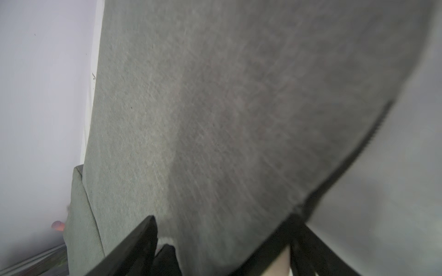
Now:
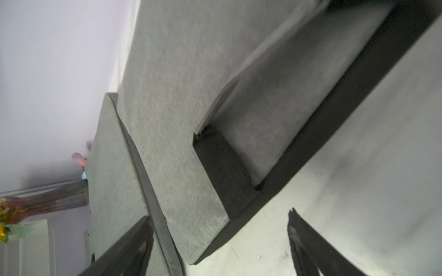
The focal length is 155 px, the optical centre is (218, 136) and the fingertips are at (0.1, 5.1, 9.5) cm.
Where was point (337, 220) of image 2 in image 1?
out of view
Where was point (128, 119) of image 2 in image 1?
[91, 201]
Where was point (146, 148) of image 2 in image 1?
[106, 233]
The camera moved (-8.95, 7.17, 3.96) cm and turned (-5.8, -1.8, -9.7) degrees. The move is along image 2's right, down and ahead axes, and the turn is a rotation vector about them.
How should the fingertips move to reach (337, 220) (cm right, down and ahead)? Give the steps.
In image 1: out of view, so can't triangulate
Depth by eye ~ 11.3 cm
Right of the camera ~ 8.7 cm
Down from the camera ~ 5.7 cm
From the fingertips = (right, down, depth) - fingertips = (8.7, 5.7, 11.3) - (0.1, 5.1, 9.5) = (8.6, 0.6, 1.8) cm
Between the fingers? no
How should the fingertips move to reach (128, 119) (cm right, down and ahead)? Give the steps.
In image 1: (91, 201)
Lens distortion: small, but non-square pixels can throw off triangulation
Depth by eye ~ 27.6 cm
Right of the camera ~ -16.1 cm
Down from the camera ~ -2.8 cm
From the fingertips = (right, down, depth) - fingertips = (-16.1, -2.8, 27.6) - (0.1, 5.1, 9.5) = (-16.2, -7.9, 18.1) cm
Between the fingers? no
